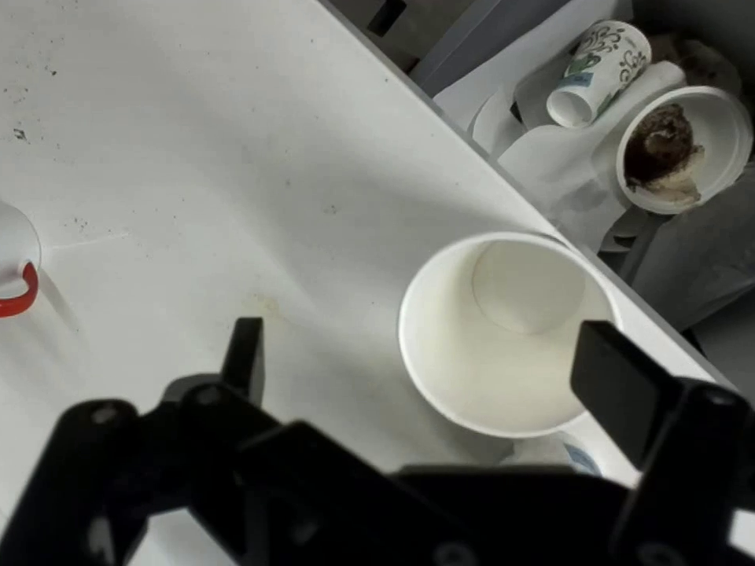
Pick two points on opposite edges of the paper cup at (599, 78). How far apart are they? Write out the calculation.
True size ≈ 7.4 cm
Edges: (574, 54), (617, 95)
Apparent size = √((617 - 574)² + (95 - 54)²) = 59 px
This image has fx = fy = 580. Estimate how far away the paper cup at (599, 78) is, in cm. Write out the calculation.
Depth = focal length × true size / apparent size = 580 × 7.4 / 59 = 72.7 cm
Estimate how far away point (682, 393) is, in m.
0.12
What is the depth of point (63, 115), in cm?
45.3
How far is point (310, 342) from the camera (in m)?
0.40
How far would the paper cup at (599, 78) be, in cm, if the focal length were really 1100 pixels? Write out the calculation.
Depth = focal length × true size / apparent size = 1100 × 7.4 / 59 = 138.0 cm
